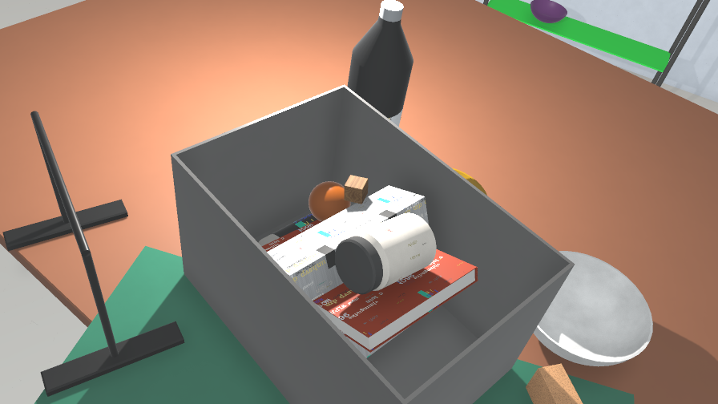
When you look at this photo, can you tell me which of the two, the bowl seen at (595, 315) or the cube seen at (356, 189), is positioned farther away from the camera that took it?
the bowl
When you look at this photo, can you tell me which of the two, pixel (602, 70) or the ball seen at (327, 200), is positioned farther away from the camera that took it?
pixel (602, 70)
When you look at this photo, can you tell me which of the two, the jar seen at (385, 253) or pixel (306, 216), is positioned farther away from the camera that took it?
pixel (306, 216)
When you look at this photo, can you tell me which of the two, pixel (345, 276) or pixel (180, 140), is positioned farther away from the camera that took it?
pixel (180, 140)
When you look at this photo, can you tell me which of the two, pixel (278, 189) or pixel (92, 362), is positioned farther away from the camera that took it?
pixel (278, 189)
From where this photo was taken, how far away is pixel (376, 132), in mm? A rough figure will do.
817 mm
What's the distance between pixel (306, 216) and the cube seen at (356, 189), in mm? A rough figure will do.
143 mm
